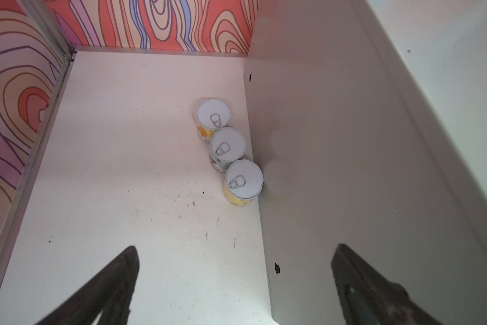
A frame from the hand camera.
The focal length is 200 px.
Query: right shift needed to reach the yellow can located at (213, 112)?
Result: No
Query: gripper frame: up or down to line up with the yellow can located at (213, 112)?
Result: Down
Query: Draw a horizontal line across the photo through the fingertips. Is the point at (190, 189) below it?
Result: No
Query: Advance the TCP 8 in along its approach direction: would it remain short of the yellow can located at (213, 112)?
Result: Yes
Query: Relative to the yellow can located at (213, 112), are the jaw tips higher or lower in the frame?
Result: Lower
